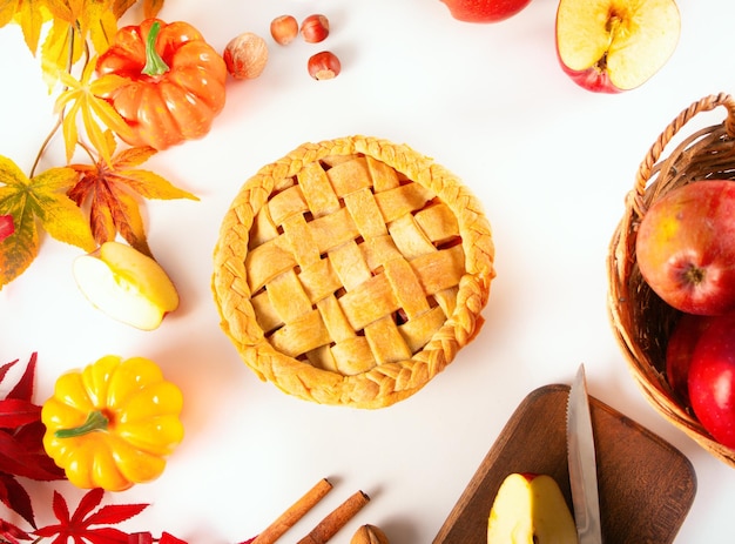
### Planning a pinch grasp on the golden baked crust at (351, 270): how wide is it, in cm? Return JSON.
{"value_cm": 16.9}

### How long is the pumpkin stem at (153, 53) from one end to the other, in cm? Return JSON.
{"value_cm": 3.2}

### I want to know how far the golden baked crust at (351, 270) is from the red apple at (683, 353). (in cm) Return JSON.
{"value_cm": 19.6}

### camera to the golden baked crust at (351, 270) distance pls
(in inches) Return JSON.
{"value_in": 25.0}

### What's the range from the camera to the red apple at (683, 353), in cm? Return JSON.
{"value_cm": 58.6}

